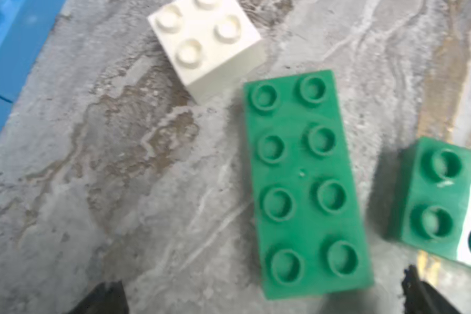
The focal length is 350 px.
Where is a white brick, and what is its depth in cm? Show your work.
Pixel: (205, 38)
Endpoints: (170, 63), (247, 17)
Size in pixels = √((247 − 170)² + (63 − 17)²) = 90 px
True size ≈ 3.1 cm
Distance from the camera = focal length × true size / size in pixels = 350 × 3.1 / 90 = 12.1 cm
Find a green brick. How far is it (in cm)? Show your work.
Pixel: (305, 182)
Endpoints: (252, 193), (353, 178)
Size in pixels = √((353 − 252)² + (193 − 178)²) = 102 px
True size ≈ 3.1 cm
Distance from the camera = focal length × true size / size in pixels = 350 × 3.1 / 102 = 10.6 cm
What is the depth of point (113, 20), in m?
0.154
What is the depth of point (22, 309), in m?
0.120
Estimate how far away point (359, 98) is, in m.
0.134
